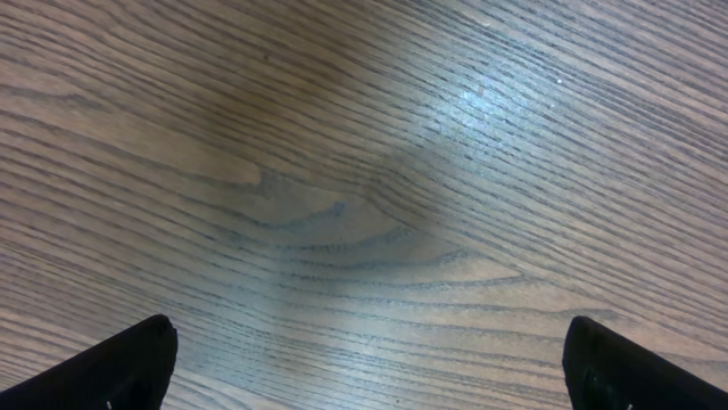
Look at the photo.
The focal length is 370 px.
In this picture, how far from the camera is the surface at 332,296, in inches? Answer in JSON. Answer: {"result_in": 7.3}
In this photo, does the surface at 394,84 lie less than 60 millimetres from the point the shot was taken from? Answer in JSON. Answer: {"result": false}
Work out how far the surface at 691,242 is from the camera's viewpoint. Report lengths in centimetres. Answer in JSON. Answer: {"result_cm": 17.5}
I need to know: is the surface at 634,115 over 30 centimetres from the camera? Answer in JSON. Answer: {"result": false}
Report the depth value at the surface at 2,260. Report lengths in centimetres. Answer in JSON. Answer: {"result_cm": 18.2}
